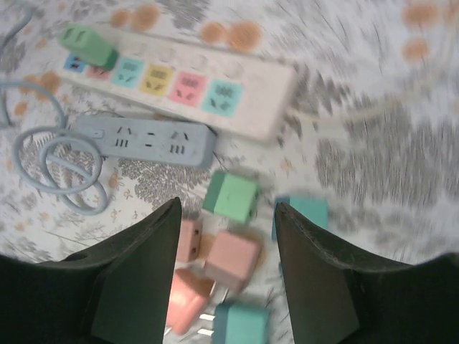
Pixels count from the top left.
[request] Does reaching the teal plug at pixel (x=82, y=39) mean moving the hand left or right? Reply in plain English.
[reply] For the teal plug at pixel (x=82, y=39), it's left.
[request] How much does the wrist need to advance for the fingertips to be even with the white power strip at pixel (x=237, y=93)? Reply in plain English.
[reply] Around 155 millimeters to go.
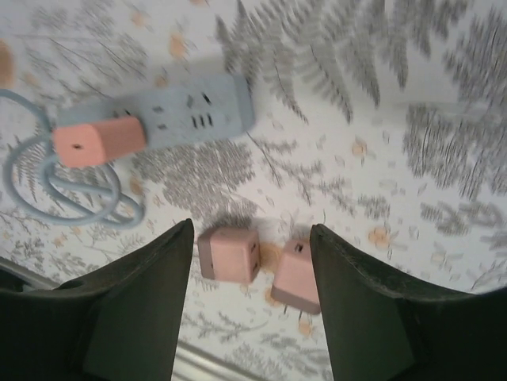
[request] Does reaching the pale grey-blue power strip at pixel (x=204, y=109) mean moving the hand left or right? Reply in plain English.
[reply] For the pale grey-blue power strip at pixel (x=204, y=109), it's left.
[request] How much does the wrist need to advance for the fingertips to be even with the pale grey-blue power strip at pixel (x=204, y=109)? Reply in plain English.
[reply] Around 99 millimeters to go.
